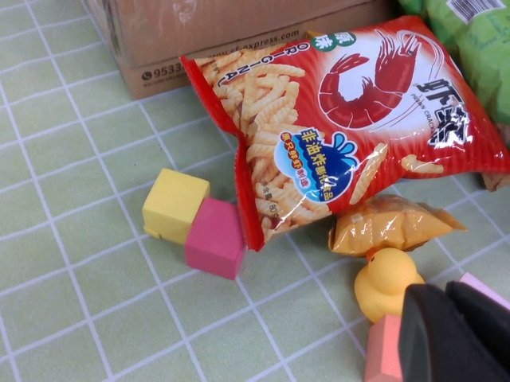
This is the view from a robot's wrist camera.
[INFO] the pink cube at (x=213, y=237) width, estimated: 3.8 cm.
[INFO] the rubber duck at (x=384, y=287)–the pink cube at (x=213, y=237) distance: 11.5 cm.
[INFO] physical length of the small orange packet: 8.4 cm.
